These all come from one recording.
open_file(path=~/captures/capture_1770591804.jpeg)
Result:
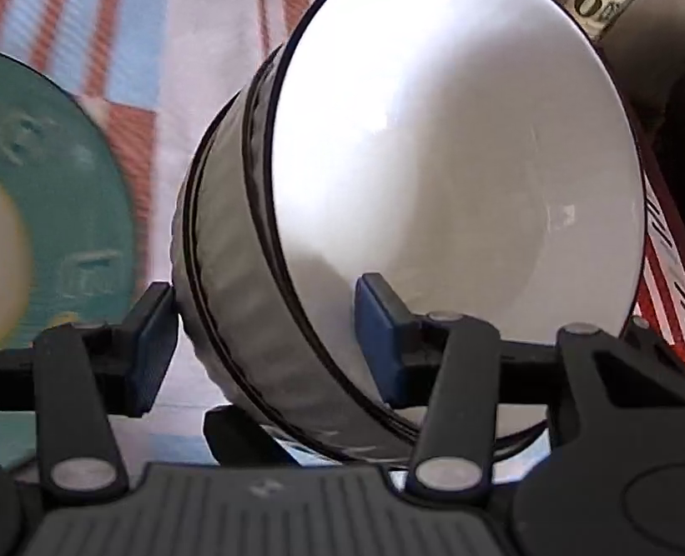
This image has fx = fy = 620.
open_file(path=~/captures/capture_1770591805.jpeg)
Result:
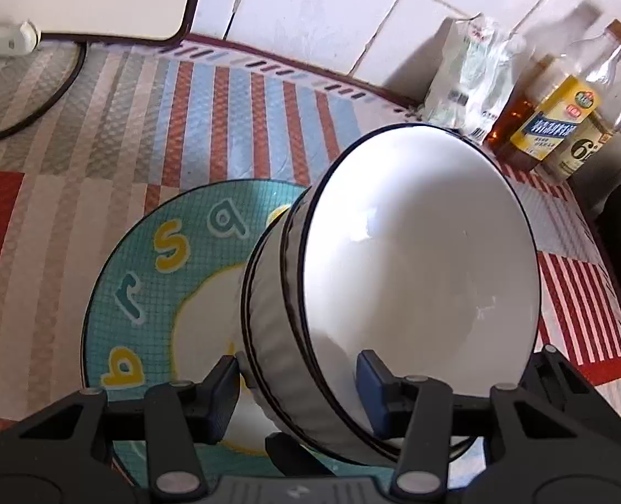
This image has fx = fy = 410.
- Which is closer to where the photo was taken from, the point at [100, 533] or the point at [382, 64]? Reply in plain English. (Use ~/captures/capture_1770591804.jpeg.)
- The point at [100, 533], I think.
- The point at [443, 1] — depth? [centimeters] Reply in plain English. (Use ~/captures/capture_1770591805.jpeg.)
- About 36.3 cm.
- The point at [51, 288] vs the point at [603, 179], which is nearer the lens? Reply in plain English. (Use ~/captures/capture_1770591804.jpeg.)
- Pretty sure it's the point at [603, 179].
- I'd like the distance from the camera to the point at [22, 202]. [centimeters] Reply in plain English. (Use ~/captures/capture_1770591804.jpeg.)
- About 23.8 cm.
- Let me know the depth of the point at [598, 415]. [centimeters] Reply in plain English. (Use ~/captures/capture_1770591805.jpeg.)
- Maybe 14.6 cm.
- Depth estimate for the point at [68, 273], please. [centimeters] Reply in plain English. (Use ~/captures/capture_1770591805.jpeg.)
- The point at [68, 273] sits about 20.8 cm away.
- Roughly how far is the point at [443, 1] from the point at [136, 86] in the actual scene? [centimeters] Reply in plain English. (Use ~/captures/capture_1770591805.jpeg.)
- My estimate is 32.0 cm.
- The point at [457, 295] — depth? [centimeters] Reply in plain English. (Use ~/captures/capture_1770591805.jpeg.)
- I'd estimate 16.4 cm.
